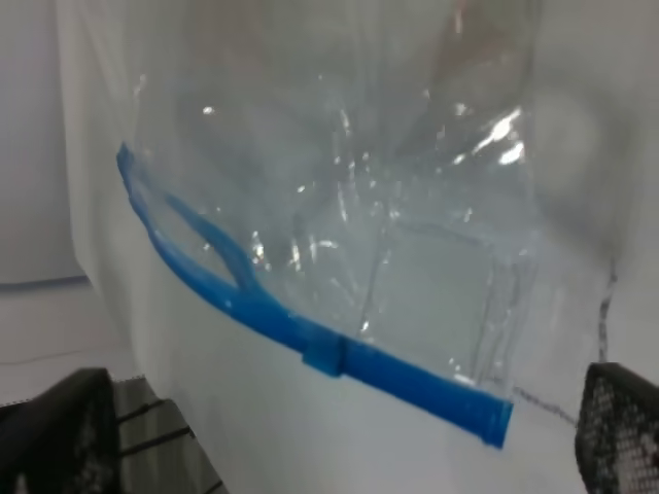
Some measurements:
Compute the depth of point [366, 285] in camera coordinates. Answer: Somewhere near 26.0 cm.
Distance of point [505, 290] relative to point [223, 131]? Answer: About 20.7 cm apart.
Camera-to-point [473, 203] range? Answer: That's 20.4 cm.
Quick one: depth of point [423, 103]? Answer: I'd estimate 21.6 cm.
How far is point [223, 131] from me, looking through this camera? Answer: 35.1 cm from the camera.
